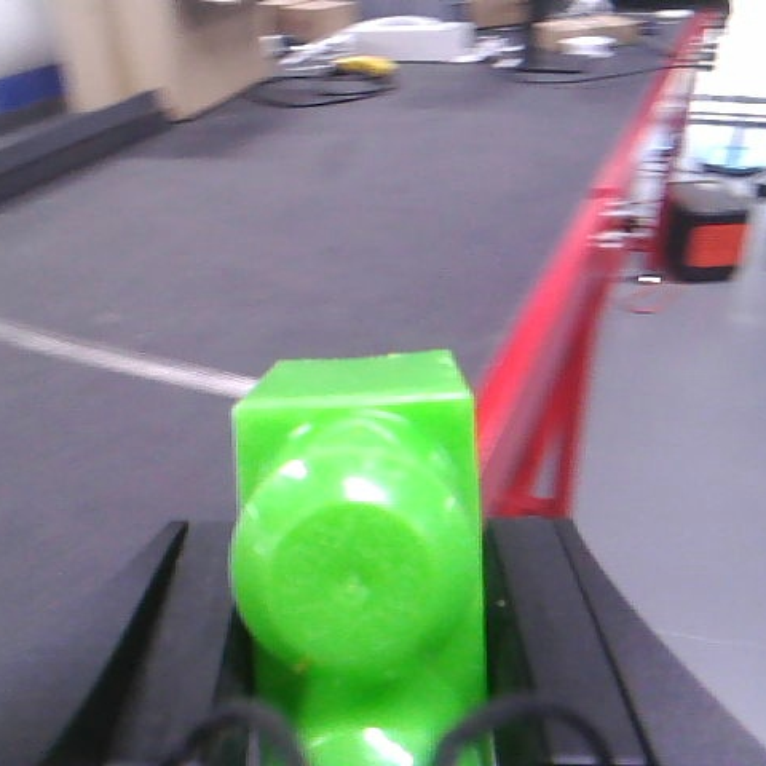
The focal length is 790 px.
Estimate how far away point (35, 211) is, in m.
1.230
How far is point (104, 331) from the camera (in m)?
0.805
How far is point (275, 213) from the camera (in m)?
1.131
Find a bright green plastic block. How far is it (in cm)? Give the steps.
Pixel: (355, 559)
Edge pixels: (231, 564), (478, 556)
Span in pixels = √((478 - 231)² + (564 - 556)²) = 247 px
Actual span ≈ 3.0 cm
Depth = focal length · actual span / span in pixels = 790 · 3.0 / 247 = 9.6 cm
